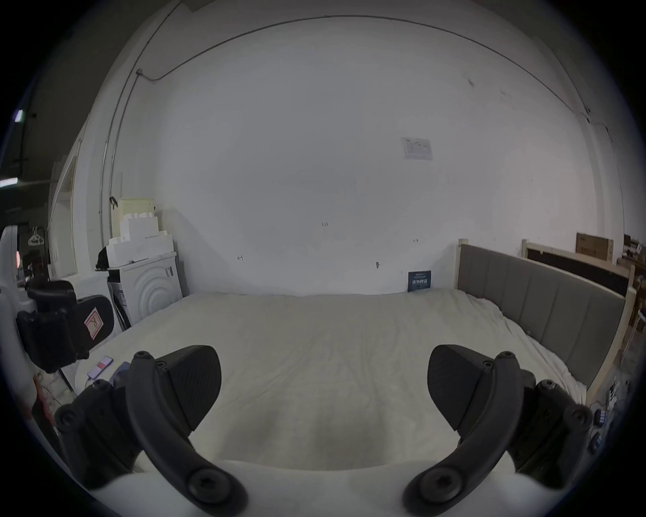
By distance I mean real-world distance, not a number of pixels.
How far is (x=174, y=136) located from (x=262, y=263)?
1.57 m

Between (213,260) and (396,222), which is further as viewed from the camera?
(213,260)

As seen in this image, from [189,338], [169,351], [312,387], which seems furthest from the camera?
[189,338]

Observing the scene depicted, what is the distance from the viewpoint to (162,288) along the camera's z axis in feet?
3.62

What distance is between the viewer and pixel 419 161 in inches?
42.94

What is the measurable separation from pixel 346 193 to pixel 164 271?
4.847ft

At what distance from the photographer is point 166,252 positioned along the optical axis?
121.6cm

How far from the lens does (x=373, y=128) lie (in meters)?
1.08

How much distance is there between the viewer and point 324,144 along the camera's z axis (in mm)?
1140

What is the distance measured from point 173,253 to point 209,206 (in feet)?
1.65

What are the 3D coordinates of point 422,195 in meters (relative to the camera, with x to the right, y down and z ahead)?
(0.669, -0.427, 1.134)

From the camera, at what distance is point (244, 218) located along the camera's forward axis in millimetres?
1287

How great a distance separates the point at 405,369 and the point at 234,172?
154.1 centimetres

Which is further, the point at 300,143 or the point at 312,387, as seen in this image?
the point at 300,143

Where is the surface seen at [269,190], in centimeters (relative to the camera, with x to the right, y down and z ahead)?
(-36.7, -47.4, 123.3)

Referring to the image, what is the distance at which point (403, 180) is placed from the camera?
1.13m

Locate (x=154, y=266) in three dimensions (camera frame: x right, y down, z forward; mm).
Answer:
(-1235, 54, 1049)

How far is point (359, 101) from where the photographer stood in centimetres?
104.5

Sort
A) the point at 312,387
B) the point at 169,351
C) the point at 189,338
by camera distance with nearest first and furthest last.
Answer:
the point at 312,387 < the point at 169,351 < the point at 189,338

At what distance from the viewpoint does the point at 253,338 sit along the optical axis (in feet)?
2.44

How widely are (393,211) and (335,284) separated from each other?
2.042 feet

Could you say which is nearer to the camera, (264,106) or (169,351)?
(169,351)

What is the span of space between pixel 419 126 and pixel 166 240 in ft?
7.03
